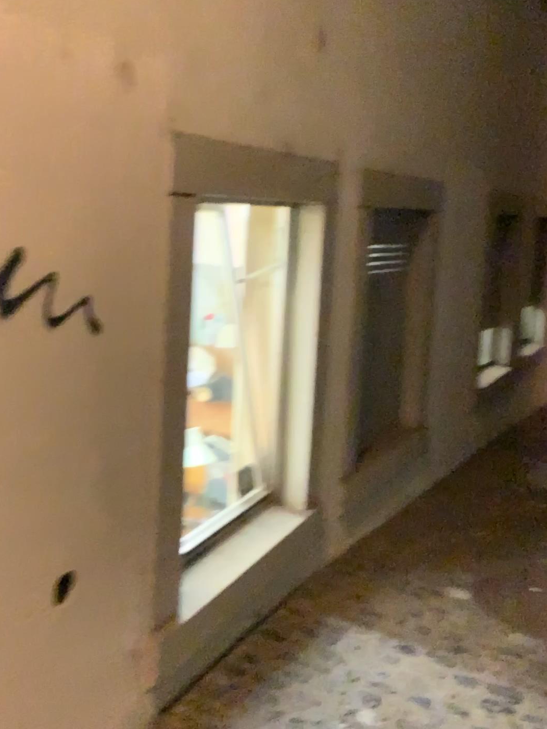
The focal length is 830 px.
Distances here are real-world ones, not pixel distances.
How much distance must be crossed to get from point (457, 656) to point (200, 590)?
95 centimetres

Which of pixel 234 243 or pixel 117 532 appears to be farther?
pixel 234 243

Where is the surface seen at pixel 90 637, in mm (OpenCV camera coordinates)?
(-411, 612, 1937)

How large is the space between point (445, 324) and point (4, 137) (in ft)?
10.8

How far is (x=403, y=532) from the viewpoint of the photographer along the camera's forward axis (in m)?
3.92

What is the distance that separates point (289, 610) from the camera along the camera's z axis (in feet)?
9.73

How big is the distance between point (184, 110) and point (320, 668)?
1.71 metres

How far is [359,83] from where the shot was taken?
297 centimetres

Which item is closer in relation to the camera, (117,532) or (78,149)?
(78,149)

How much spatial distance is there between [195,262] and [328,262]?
99cm

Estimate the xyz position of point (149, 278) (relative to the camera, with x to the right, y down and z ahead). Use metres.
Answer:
(-0.29, -0.20, 1.96)

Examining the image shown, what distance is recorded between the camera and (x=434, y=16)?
11.8ft

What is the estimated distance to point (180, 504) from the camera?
2206 millimetres

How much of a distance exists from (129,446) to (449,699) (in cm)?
130

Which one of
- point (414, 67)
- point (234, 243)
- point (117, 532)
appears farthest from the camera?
point (414, 67)

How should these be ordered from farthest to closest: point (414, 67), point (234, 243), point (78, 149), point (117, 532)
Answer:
1. point (414, 67)
2. point (234, 243)
3. point (117, 532)
4. point (78, 149)

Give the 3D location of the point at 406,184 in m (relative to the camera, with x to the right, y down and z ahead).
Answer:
(0.58, -0.78, 3.58)

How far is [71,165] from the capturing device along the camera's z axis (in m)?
1.63

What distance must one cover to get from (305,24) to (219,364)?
3.55ft

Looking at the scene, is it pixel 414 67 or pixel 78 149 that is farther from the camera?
pixel 414 67

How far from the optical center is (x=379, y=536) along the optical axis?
3833 millimetres

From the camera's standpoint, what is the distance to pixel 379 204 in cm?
334

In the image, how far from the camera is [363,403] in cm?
361
